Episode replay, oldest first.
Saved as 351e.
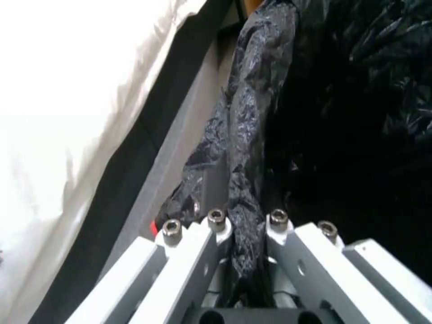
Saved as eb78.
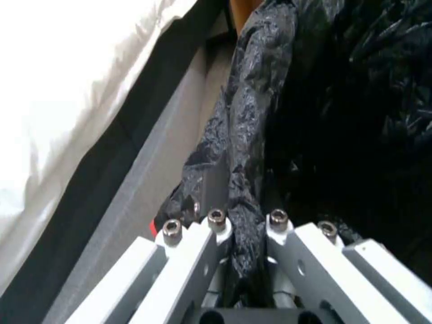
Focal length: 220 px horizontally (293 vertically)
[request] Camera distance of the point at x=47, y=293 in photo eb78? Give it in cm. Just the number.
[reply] 32.5
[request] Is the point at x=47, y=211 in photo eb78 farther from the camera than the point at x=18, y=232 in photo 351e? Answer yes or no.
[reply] yes
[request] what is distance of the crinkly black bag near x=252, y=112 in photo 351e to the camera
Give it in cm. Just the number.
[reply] 11.3
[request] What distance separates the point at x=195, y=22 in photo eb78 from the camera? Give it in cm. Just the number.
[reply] 76.5
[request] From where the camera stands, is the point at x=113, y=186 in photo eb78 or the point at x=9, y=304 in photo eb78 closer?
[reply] point at x=9, y=304 in photo eb78
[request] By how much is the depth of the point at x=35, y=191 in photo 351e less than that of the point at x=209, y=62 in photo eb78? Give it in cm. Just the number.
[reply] 91.0
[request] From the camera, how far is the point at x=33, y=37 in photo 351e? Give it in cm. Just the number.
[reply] 26.8
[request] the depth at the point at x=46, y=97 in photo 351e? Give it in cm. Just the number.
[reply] 26.9
